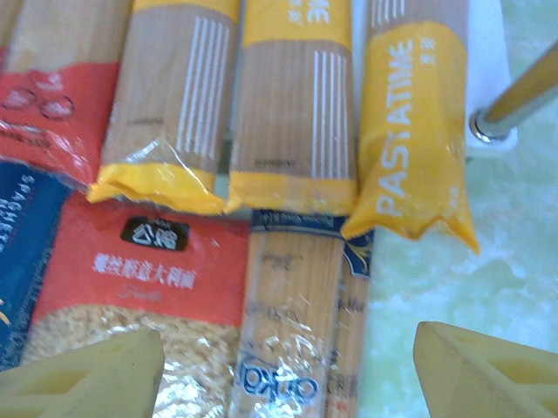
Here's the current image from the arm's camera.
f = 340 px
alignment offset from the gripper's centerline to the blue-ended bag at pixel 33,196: 0.204 metres to the left; 0.033 metres down.
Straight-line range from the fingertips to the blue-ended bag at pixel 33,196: 0.276 metres.
